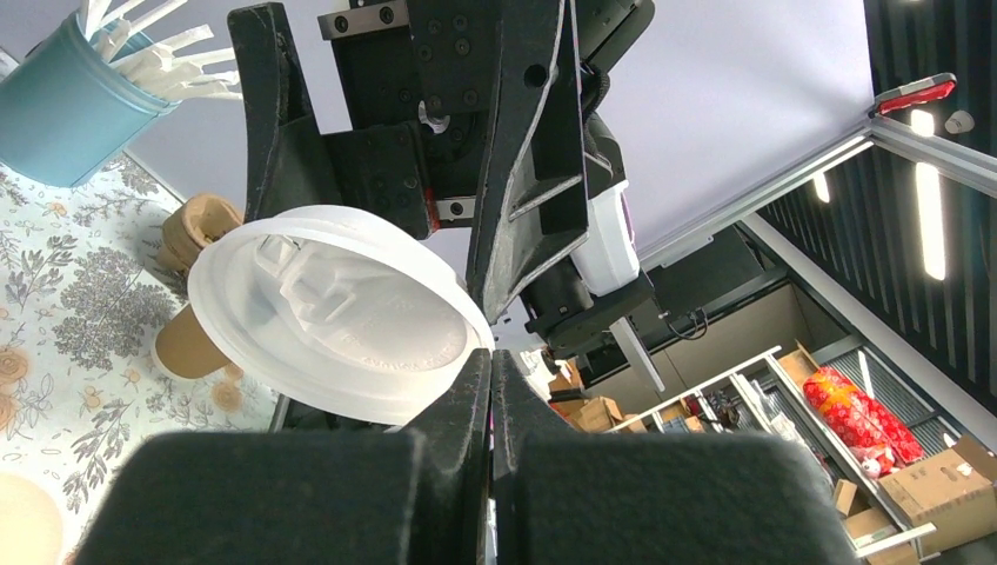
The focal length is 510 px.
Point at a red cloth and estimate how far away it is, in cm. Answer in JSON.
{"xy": [867, 426], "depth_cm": 356.1}
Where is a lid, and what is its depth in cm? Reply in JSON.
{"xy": [338, 311], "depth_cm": 16.3}
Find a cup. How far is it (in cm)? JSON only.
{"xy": [78, 112], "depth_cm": 47.6}
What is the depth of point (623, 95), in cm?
74.4
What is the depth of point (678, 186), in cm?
86.1
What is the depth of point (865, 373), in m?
3.962
